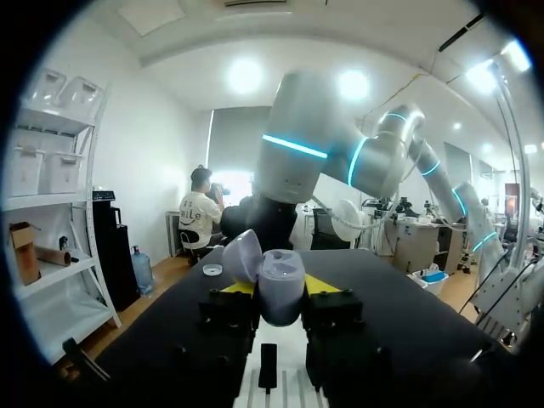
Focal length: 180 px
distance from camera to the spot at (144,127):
1.53 metres
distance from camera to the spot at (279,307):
0.10 metres
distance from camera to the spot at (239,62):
1.53 metres
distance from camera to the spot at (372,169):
0.25 metres
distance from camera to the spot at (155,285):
1.43 metres
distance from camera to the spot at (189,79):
1.69 metres
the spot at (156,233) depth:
1.93 metres
